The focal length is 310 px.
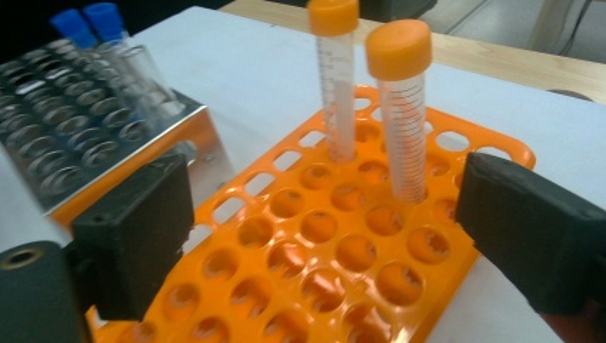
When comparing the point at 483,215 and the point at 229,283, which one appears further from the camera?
the point at 229,283

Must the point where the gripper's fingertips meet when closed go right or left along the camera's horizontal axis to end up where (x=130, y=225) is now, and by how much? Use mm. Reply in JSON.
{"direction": "left", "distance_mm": 45}

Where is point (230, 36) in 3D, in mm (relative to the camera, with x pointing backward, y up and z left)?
(-434, 189, 101)

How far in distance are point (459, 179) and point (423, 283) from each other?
0.064 meters

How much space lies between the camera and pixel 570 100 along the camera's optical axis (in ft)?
0.827

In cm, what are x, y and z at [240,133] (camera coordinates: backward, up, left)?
(-28.7, 3.5, 5.7)

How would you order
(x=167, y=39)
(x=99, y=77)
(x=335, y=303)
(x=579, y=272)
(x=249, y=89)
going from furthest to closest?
(x=167, y=39) > (x=249, y=89) > (x=99, y=77) > (x=335, y=303) > (x=579, y=272)

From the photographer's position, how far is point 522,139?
23.2cm

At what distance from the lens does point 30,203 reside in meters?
0.264

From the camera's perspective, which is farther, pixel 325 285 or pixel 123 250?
pixel 325 285

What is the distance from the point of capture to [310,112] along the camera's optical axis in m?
0.293

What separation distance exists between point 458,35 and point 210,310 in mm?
1965

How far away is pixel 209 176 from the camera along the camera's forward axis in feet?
0.728

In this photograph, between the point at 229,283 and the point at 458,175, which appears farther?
the point at 458,175

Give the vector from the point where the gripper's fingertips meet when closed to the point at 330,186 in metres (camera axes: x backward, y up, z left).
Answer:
(-0.055, -0.002, -0.006)

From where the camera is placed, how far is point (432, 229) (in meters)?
0.142

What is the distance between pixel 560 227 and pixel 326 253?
94 mm

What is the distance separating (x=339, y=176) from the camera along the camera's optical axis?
0.171 meters

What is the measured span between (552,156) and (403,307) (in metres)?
0.180

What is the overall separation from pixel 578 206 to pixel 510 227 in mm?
15

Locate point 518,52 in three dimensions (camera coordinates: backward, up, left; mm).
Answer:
(-346, 134, -242)

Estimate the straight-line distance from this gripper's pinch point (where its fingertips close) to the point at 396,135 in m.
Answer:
0.038

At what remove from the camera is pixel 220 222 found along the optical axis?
0.550 ft

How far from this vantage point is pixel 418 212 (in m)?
0.149

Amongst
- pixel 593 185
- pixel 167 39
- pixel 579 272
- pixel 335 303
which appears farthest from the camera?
pixel 167 39

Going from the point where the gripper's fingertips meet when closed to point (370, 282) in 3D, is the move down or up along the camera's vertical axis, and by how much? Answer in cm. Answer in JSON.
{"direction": "down", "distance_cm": 4.0}
